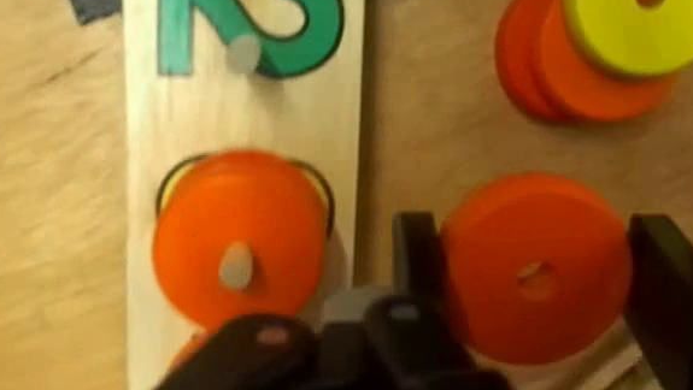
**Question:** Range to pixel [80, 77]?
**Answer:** ~22.3 centimetres

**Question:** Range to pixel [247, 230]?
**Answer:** ~18.6 centimetres

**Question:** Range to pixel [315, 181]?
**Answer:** ~20.8 centimetres

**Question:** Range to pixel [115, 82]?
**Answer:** ~22.4 centimetres

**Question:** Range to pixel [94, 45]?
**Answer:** ~22.2 centimetres

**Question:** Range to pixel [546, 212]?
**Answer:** ~16.2 centimetres

